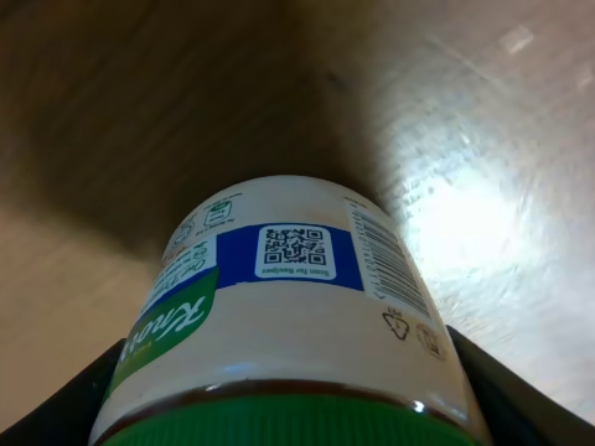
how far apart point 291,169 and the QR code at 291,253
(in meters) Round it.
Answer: 0.04 meters.
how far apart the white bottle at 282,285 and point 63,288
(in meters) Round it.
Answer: 0.09 meters.
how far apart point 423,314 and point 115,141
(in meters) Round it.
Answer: 0.08 meters.
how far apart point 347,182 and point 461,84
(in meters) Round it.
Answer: 0.03 meters.
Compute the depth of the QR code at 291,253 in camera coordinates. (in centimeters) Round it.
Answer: 6 centimeters.
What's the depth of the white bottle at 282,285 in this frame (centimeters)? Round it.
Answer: 6 centimeters.
